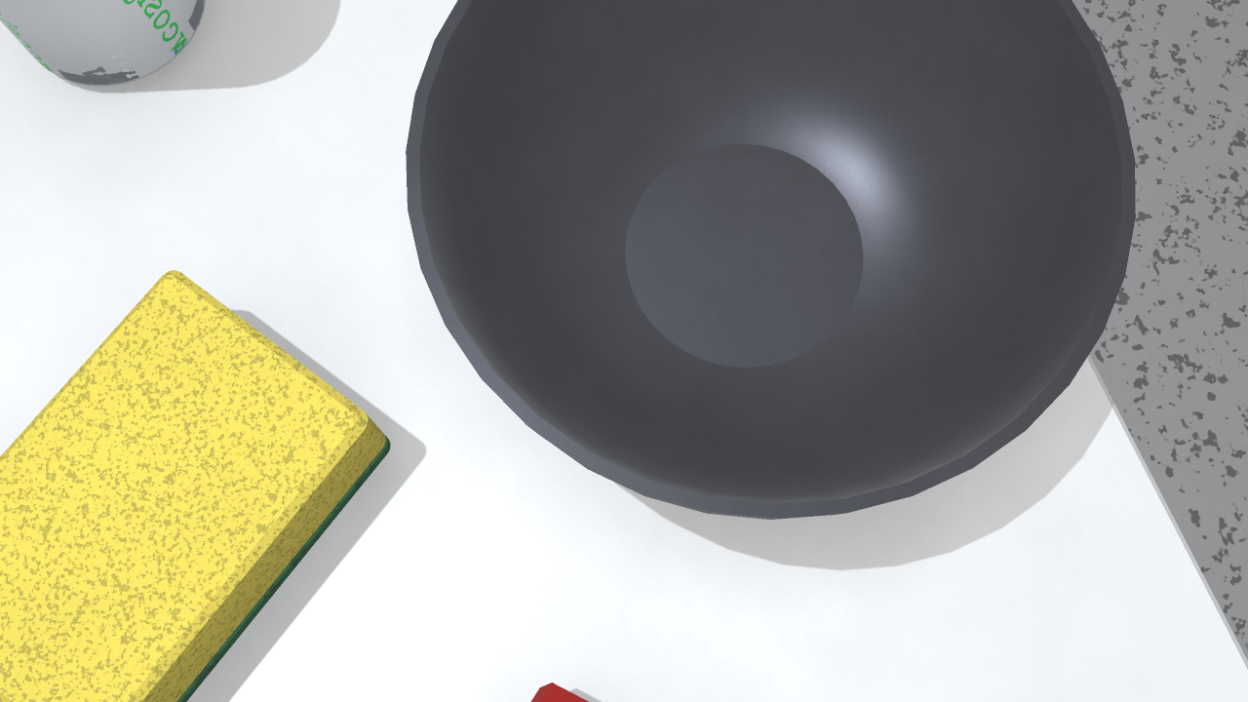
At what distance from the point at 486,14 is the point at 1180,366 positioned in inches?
37.38

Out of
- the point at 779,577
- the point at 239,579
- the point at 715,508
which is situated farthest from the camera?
the point at 779,577

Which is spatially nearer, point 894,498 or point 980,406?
point 894,498

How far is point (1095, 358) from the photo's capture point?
1.084m

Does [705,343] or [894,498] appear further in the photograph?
[705,343]

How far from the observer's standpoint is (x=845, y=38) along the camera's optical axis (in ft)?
1.078

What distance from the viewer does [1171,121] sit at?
1146 millimetres

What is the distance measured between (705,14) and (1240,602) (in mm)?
901

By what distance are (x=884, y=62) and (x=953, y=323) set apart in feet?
0.237

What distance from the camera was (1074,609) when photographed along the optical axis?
0.309m

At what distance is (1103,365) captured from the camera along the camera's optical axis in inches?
42.60

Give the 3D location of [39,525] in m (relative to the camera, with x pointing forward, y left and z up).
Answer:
(0.283, 0.133, -0.040)

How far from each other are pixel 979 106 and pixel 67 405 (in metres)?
0.234

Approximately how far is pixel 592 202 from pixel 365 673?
13.4cm

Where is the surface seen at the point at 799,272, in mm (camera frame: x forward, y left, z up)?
(329, -47, 21)

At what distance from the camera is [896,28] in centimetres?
32.2

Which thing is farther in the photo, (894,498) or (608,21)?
(608,21)

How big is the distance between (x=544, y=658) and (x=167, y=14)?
0.648 ft

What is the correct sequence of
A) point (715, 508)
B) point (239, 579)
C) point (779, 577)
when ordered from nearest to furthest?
point (715, 508) < point (239, 579) < point (779, 577)

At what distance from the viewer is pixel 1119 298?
1.099 meters

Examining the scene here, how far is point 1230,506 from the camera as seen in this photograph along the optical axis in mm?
1048

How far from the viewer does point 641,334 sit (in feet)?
1.062

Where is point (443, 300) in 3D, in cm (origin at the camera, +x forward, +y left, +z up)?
(26.3, 3.8, 1.1)
